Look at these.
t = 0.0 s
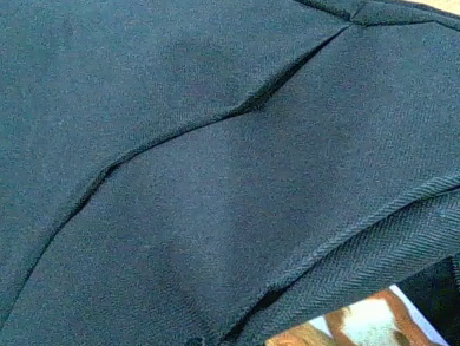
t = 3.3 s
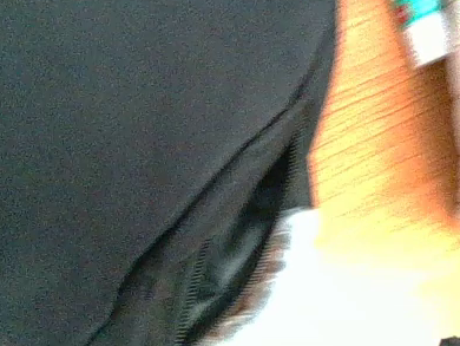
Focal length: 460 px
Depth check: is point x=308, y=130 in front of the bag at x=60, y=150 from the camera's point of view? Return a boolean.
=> False
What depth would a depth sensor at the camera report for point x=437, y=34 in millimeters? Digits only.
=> 240
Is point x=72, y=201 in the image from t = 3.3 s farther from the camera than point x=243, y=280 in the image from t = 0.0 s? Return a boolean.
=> True
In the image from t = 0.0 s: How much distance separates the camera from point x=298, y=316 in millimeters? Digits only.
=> 99
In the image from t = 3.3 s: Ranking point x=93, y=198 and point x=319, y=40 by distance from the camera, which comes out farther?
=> point x=319, y=40
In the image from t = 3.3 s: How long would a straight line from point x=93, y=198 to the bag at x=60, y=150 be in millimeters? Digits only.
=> 19
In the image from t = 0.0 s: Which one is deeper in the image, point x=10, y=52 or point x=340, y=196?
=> point x=10, y=52
